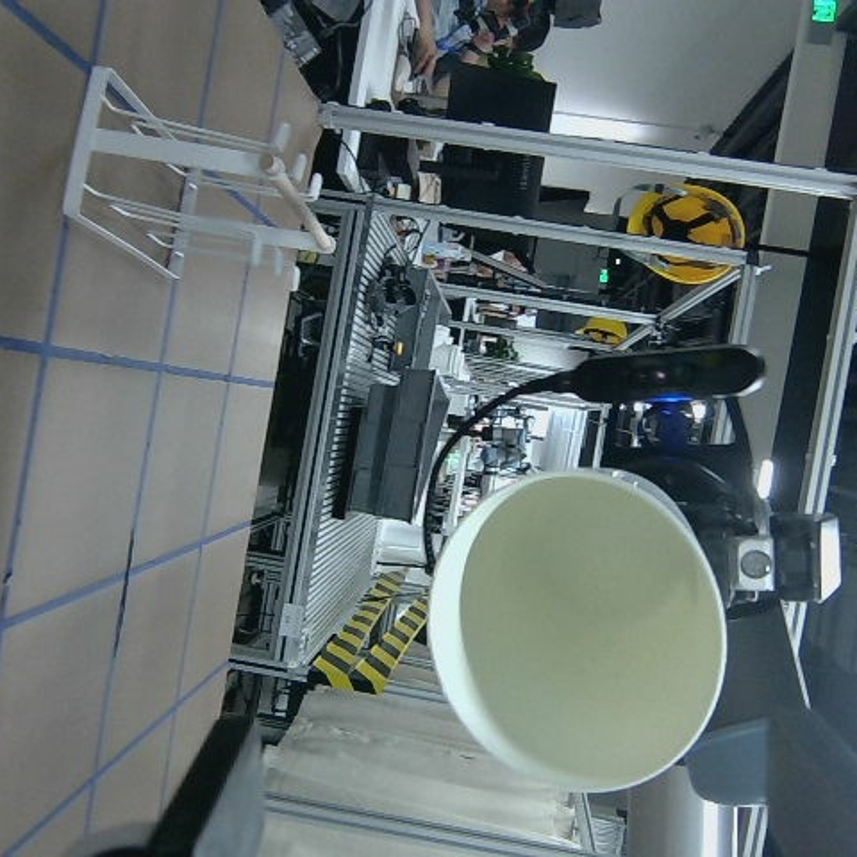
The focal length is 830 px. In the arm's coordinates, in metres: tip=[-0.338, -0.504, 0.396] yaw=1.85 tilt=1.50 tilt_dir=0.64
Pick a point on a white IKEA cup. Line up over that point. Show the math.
White IKEA cup: pixel (577, 625)
Spot straight below the gripper: left of the picture
Error right in the picture ≈ 0.027 m
Error up in the picture ≈ -0.096 m
Picture right, in the arm's axes = (cos(yaw), sin(yaw)) = (cos(1.85), sin(1.85)) = (-0.276, 0.961)
Picture up, in the arm's axes = (-sin(yaw), cos(yaw)) = (-0.961, -0.276)
Move = error right × picture right + error up × picture up = 0.027 × (-0.276, 0.961) + (-0.096) × (-0.961, -0.276) = (0.085, 0.052) m
Target = tip + move = (-0.338, -0.504) + (0.085, 0.052) = (-0.253, -0.452) m
Length of the move = √(0.085² + 0.052²) = 0.100 m
Already lined up (within 0.02 m)? 0.100 ≥ 0.02, so no
